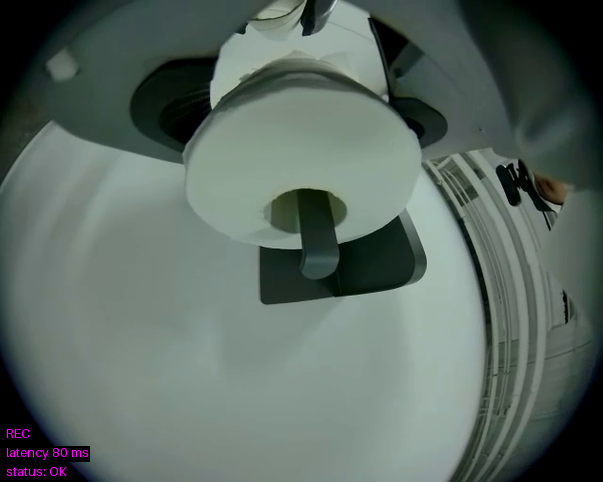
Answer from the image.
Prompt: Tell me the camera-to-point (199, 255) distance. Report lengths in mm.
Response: 107 millimeters

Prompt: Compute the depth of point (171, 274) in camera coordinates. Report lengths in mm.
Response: 91 millimeters

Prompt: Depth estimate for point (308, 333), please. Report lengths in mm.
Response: 106 millimeters

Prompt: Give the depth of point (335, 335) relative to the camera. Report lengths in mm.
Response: 110 millimeters

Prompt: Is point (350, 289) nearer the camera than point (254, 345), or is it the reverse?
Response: point (254, 345)

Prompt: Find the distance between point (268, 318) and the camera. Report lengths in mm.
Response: 103 millimeters

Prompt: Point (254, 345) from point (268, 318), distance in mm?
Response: 24 millimeters

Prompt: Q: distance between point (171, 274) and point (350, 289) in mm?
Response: 153 millimeters

